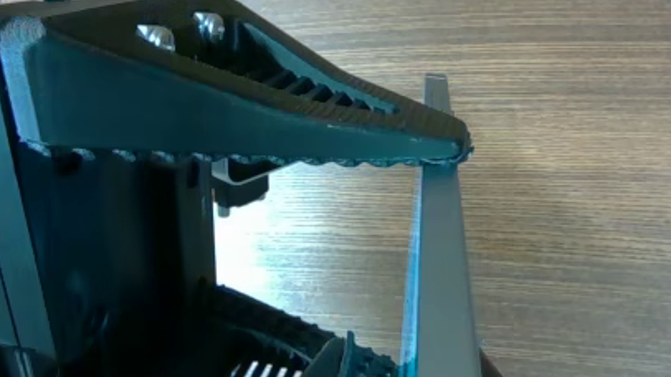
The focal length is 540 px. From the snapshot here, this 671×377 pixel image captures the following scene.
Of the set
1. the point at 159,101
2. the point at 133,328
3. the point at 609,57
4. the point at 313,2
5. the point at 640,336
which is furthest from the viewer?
the point at 313,2

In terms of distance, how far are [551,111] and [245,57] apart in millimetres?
284

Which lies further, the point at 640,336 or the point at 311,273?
the point at 311,273

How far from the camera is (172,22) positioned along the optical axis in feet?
0.385

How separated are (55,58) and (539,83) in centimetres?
33.7

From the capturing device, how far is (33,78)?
0.093 metres

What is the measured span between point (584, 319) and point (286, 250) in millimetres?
207

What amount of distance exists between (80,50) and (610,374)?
13.35 inches

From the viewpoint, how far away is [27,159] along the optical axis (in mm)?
103

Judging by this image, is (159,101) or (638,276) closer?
(159,101)

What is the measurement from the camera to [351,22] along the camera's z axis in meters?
0.416

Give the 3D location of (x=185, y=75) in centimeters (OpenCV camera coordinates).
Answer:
(-2.6, -2.0, 9.8)

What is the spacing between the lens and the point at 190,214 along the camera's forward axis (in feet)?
0.535

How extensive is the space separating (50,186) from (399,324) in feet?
0.931

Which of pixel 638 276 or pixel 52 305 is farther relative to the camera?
pixel 638 276

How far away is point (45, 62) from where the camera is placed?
92 millimetres

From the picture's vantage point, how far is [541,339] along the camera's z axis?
1.091ft

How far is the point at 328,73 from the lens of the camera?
126 mm

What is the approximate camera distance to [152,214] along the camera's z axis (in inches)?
6.07

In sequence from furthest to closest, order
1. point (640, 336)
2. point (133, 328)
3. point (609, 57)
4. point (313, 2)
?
point (313, 2), point (609, 57), point (640, 336), point (133, 328)

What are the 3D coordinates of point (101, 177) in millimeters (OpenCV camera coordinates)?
(-51, -3, 125)

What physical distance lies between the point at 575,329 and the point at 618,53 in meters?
0.193

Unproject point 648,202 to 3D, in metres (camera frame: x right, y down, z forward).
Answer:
(0.206, 0.010, 0.329)
